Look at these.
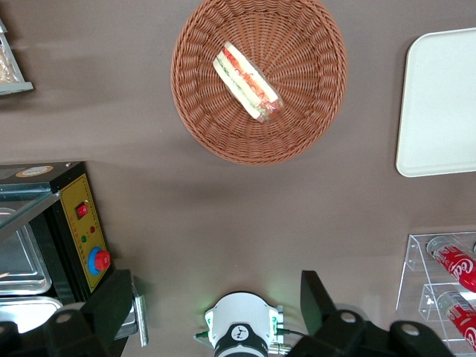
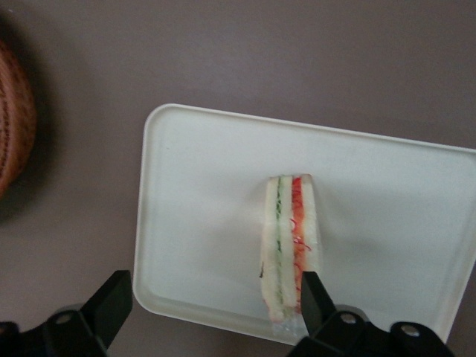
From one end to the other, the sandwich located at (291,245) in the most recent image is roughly 143 mm.
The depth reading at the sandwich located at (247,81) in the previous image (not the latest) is 445 mm.
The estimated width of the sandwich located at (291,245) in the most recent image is 57 mm.
